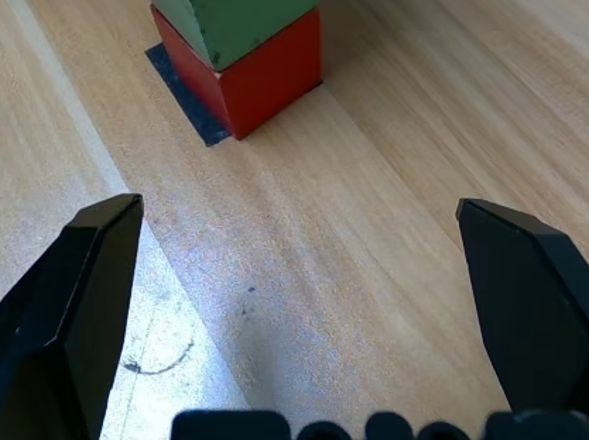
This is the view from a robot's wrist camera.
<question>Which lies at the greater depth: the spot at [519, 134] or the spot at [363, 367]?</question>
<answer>the spot at [519, 134]</answer>
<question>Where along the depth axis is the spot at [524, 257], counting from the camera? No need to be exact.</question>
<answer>about 104 mm</answer>
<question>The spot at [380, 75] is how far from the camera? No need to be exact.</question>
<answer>about 203 mm</answer>
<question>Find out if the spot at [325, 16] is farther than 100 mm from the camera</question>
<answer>yes</answer>
